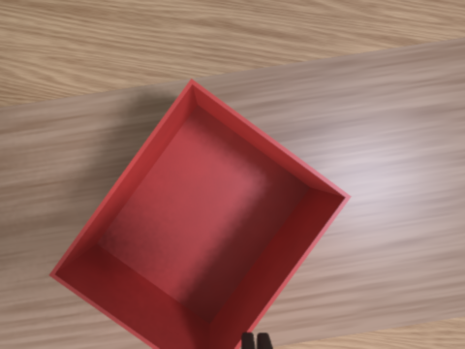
Question: Work out how far the gripper fingertips are from the bin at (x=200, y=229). Answer in m. No need to be exact.
Answer: 0.16 meters

Question: fingertips to the surface at (x=75, y=214), full move in tool frame pls
Answer in m. No need to be exact.
Answer: left by 0.12 meters, up by 0.02 meters, forward by 0.16 meters

Question: Fingertips: closer than 0.2 meters to the surface at (x=127, y=320)?
Answer: yes

